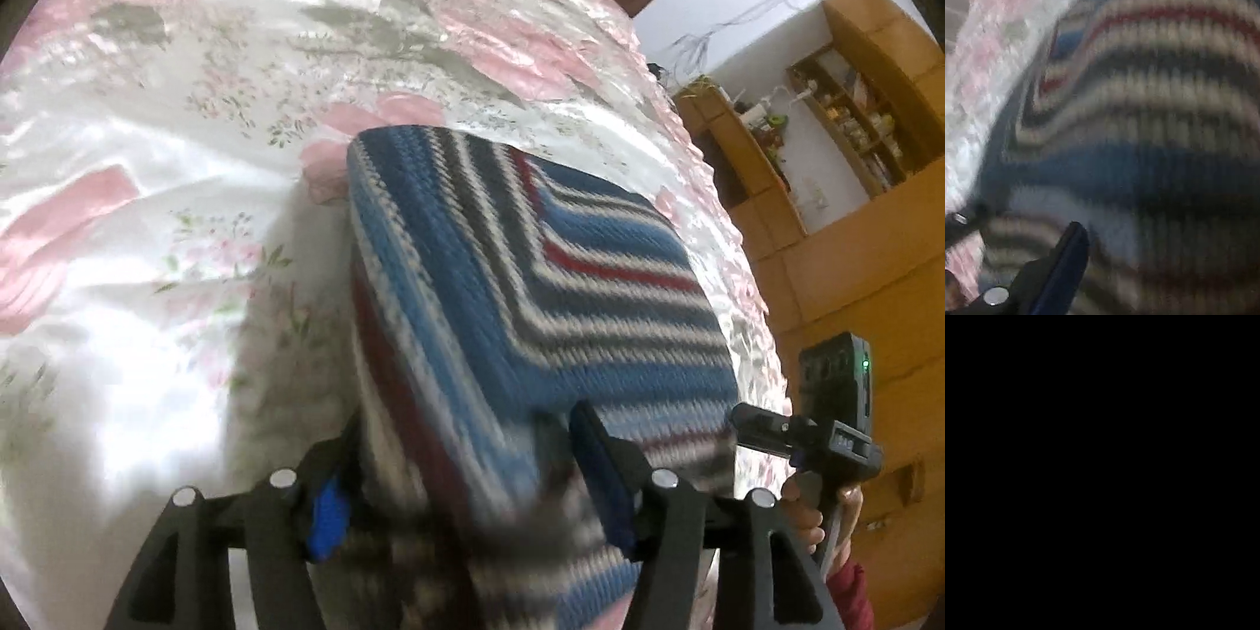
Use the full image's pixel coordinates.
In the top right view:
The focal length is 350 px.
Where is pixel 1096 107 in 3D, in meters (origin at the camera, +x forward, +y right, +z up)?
(0.138, -0.002, 0.019)

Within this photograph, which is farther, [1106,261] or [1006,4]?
[1006,4]

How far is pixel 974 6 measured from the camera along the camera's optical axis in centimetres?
95.0

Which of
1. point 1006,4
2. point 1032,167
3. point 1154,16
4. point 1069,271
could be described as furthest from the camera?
point 1006,4

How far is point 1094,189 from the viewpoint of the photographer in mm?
136

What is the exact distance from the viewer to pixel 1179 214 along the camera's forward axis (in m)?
0.108

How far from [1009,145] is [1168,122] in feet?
0.628

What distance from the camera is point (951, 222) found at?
237 millimetres

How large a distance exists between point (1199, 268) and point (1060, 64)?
185 millimetres

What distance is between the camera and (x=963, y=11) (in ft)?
4.596

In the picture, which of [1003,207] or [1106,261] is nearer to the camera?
[1106,261]

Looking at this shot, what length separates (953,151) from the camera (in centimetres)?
69.4

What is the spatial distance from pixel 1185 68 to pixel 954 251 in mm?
584

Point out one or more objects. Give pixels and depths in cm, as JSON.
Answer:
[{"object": "garment", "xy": [1174, 90], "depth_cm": 11.3}]

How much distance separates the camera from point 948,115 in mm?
836

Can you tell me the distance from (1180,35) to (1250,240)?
7.7cm

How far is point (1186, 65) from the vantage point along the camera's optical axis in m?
0.114

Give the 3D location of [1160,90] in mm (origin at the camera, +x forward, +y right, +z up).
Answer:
(116, 20, 23)
